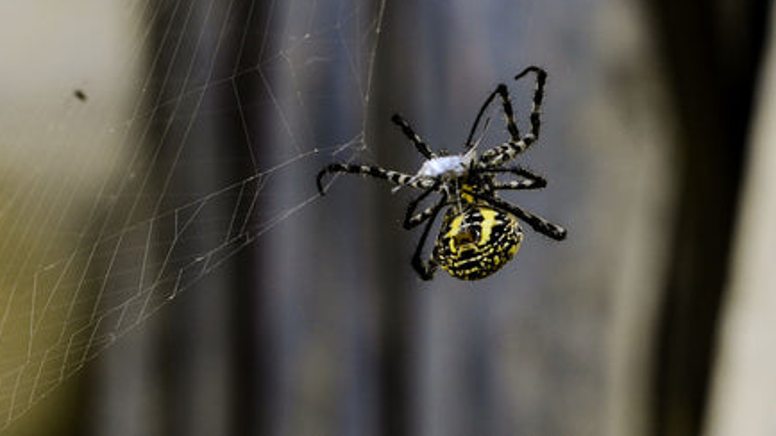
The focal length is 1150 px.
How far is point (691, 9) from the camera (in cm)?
22.4
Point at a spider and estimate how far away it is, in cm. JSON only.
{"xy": [469, 193], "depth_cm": 21.9}
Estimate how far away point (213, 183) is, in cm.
22.8
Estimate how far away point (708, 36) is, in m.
0.224
